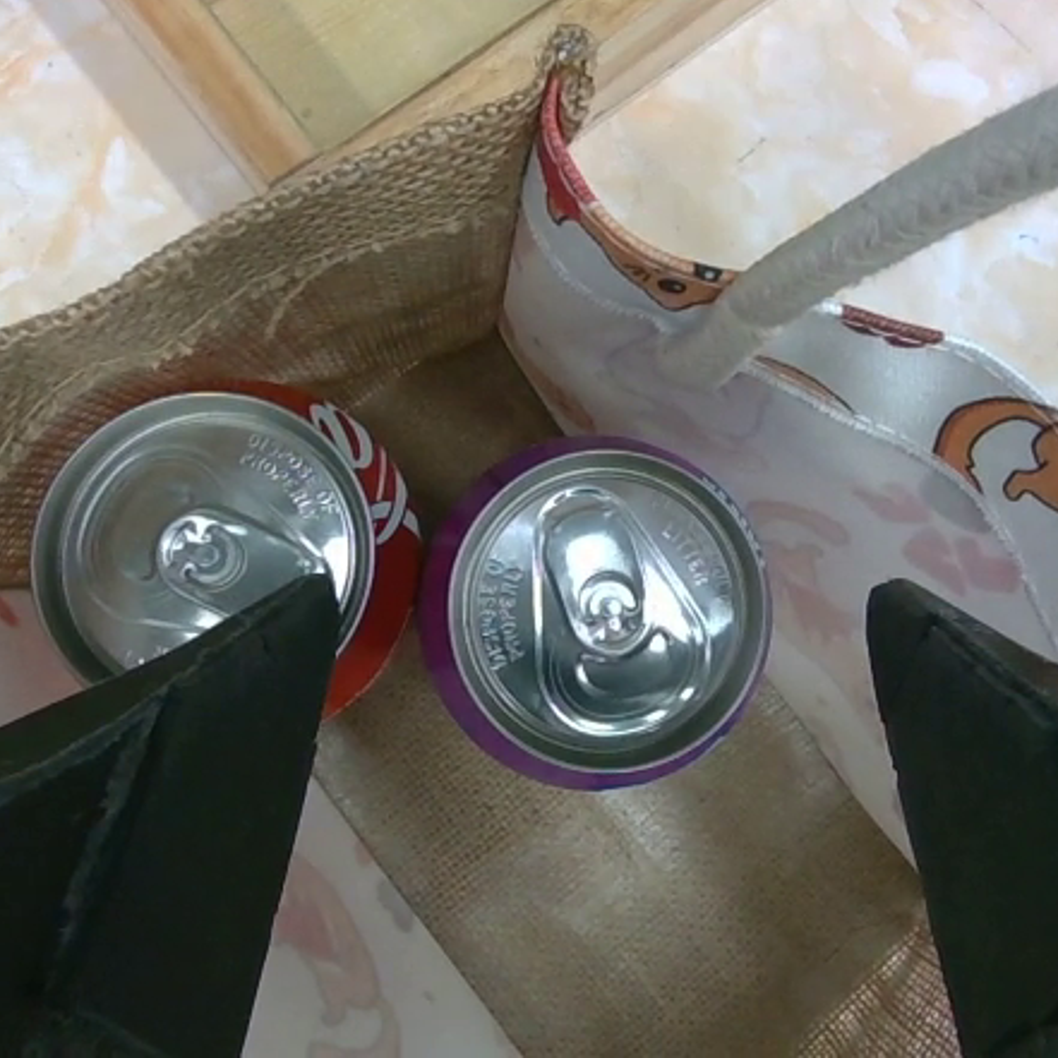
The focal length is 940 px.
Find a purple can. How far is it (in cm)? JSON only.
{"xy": [593, 596], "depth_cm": 15.9}
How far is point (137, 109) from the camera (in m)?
0.275
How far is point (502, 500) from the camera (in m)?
0.159
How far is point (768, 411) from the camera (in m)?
0.169
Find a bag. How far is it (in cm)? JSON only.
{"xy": [725, 908], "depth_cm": 26.3}
